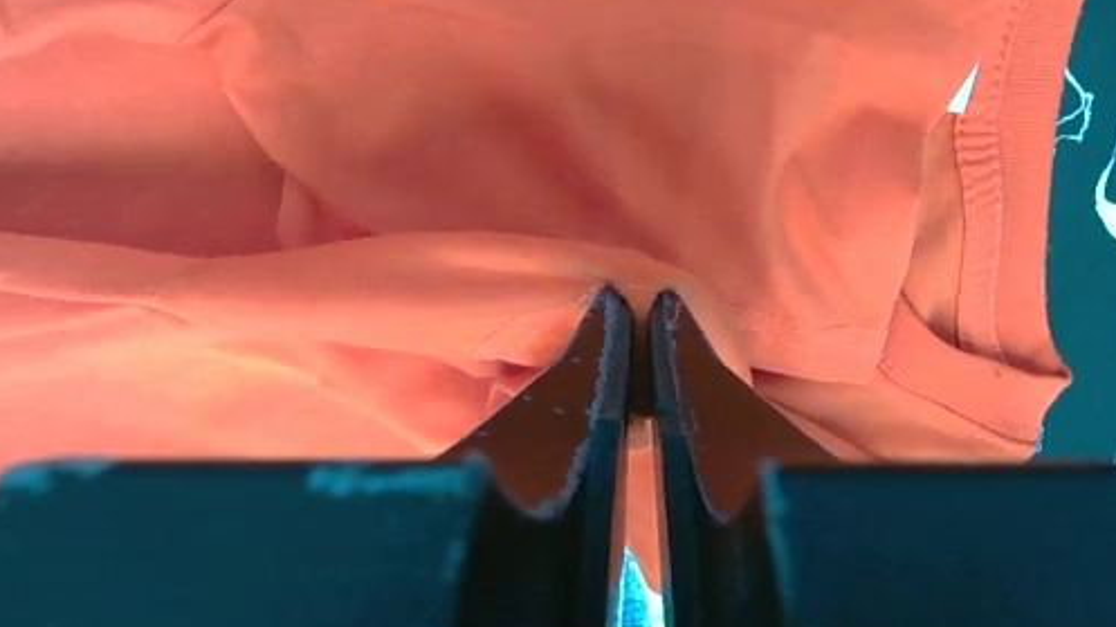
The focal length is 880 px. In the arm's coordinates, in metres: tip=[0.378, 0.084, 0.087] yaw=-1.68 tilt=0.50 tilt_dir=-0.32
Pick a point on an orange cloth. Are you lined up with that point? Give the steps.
Orange cloth: pixel (394, 1)
Going straight down, the gripper lands at: (612, 187)
Offset right in the picture ≈ -0.046 m
Offset up in the picture ≈ 0.043 m
Picture right, in the arm's axes = (cos(yaw), sin(yaw)) = (cos(-1.68), sin(-1.68)) = (-0.109, -0.994)
Picture up, in the arm's axes = (-sin(yaw), cos(yaw)) = (0.994, -0.109)
Move = offset right * picture right + offset up * picture up = -0.046 * (-0.109, -0.994) + 0.043 * (0.994, -0.109) = (0.048, 0.041) m
Goal = tip + move = (0.378, 0.084) + (0.048, 0.041) = (0.426, 0.125) m
Length of the move = sqrt(0.048^2 + 0.041^2) = 0.063 m
Lined up (within 0.02 m)? 0.063 >= 0.02, so no
